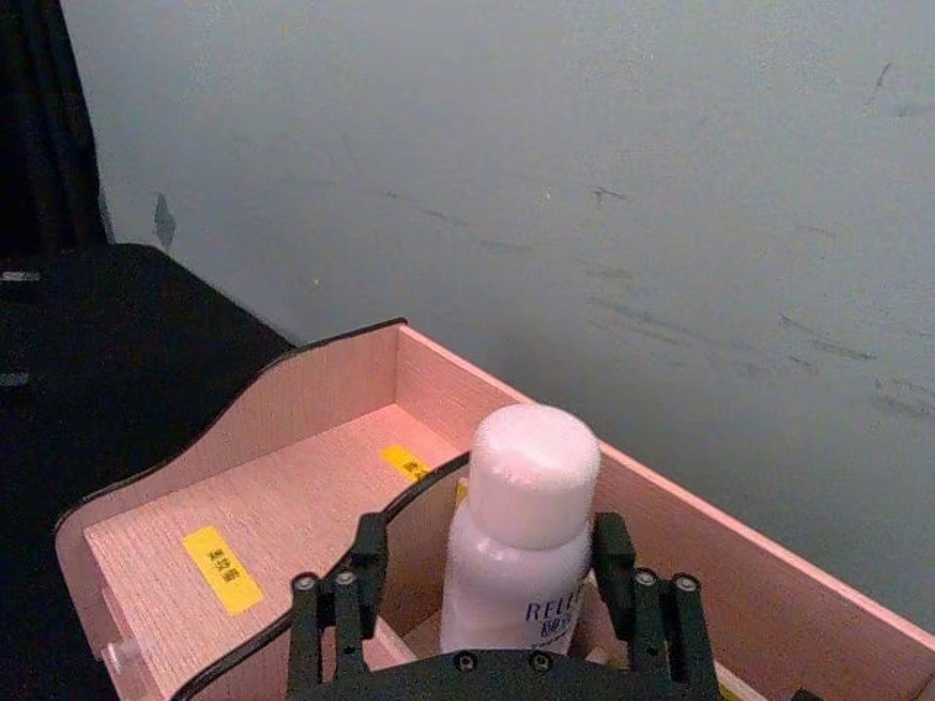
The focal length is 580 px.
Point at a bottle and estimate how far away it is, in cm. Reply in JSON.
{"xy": [517, 565], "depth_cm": 15.4}
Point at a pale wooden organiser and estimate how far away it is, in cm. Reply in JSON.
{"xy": [284, 473], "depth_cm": 29.3}
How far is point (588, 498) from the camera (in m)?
0.150
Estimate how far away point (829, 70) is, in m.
0.222
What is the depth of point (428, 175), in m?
0.389
